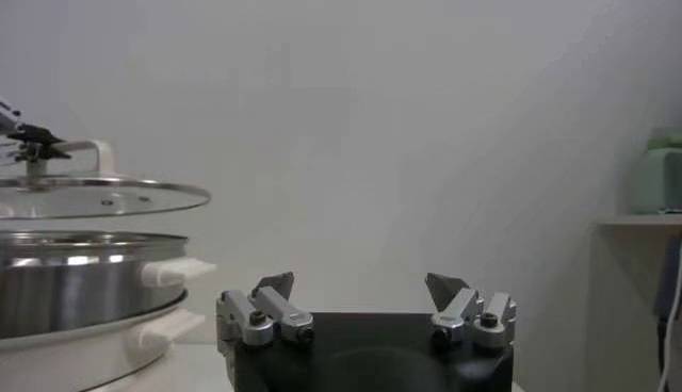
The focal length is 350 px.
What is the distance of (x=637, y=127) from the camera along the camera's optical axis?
2.370ft

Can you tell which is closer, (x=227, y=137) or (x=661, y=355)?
(x=661, y=355)

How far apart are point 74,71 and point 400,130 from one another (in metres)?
0.68

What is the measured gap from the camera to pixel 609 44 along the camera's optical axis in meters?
0.73

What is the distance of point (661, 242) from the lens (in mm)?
710

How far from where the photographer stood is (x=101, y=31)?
0.71 meters

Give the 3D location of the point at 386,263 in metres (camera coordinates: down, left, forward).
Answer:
(0.131, -0.082, 0.692)

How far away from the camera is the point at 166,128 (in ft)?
2.31

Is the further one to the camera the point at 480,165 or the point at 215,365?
the point at 480,165

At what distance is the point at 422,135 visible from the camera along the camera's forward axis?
0.71 metres

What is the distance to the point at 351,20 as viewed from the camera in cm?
71.8

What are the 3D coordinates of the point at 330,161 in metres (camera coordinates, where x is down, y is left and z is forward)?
(-0.073, 0.028, 0.703)

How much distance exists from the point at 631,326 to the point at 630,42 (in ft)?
1.94

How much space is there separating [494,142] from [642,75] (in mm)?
349

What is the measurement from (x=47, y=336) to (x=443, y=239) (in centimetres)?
60.6

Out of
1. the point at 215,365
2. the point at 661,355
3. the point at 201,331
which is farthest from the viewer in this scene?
the point at 201,331

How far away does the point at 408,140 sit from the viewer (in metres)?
0.71
